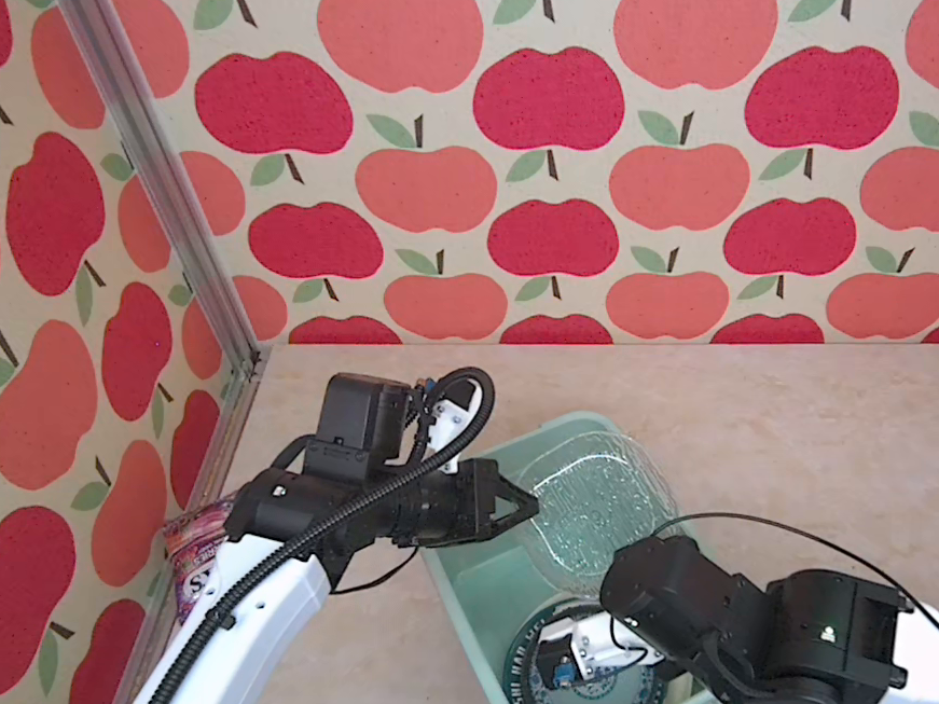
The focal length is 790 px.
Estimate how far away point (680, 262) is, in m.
1.154
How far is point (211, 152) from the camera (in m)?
1.013
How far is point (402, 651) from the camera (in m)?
0.930
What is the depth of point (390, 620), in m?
0.949
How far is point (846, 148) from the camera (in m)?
1.020
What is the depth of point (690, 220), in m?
1.102
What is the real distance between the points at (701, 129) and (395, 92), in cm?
38.3
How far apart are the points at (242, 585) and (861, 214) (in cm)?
94.3
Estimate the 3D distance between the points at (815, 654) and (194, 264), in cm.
100.9
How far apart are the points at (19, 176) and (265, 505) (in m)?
0.522
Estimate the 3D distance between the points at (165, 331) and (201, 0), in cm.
42.0
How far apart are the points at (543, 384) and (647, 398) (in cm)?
15.9
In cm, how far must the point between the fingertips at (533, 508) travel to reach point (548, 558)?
5.2
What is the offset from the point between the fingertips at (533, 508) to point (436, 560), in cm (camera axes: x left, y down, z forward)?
9.9, 5.6, 4.3
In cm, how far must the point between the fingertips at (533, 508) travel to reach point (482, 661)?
14.6
